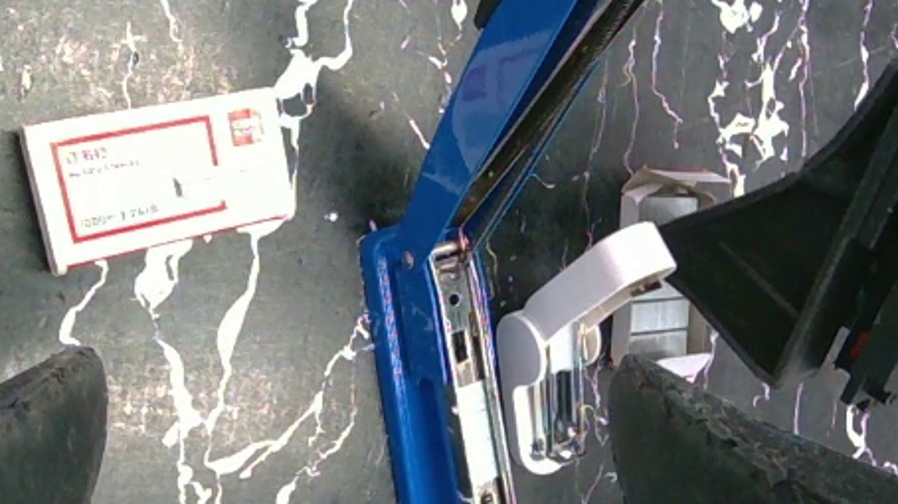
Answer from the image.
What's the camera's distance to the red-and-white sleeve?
23.0cm.
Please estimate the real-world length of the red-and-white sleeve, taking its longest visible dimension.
6.9cm.
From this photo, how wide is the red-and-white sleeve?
3.6cm.
